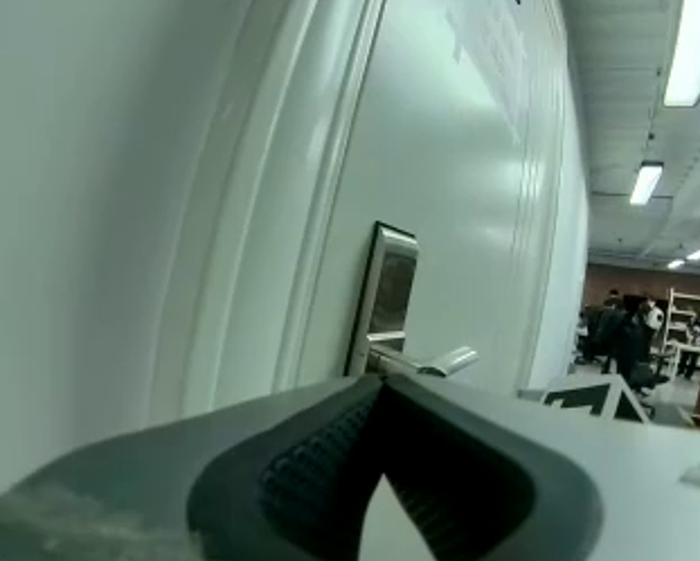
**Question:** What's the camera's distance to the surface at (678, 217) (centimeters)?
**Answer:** 275.5 cm

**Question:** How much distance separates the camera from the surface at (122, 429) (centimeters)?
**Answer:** 16.5 cm

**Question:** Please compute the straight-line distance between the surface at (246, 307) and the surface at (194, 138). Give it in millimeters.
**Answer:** 99 mm

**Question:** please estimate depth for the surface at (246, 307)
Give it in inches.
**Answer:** 7.8 in

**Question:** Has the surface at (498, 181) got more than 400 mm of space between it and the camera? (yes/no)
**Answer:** yes

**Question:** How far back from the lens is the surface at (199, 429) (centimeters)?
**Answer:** 7.8 cm

